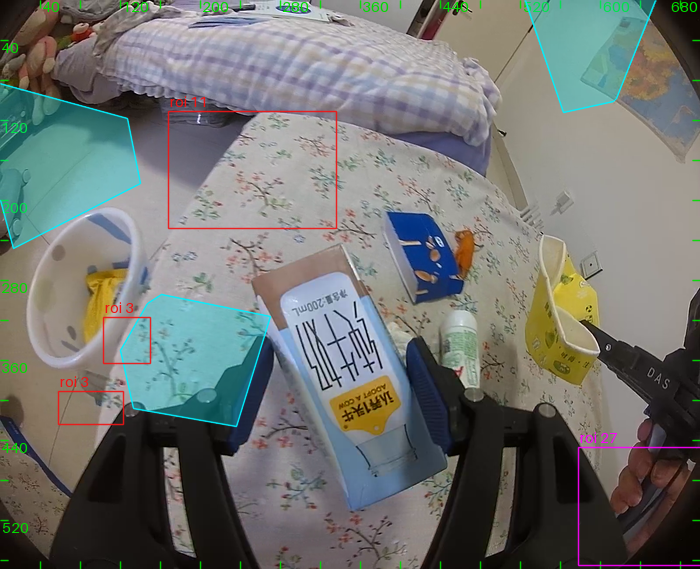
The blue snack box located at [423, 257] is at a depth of 0.271 metres.
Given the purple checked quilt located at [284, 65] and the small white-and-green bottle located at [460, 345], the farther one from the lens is the purple checked quilt.
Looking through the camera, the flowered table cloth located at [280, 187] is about 0.286 metres away.
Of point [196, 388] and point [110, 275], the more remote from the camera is point [110, 275].
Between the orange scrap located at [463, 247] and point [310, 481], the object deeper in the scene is the orange scrap located at [463, 247].
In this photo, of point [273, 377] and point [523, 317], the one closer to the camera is point [273, 377].
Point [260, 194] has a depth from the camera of 0.275 metres.
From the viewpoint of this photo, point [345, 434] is 0.095 metres away.
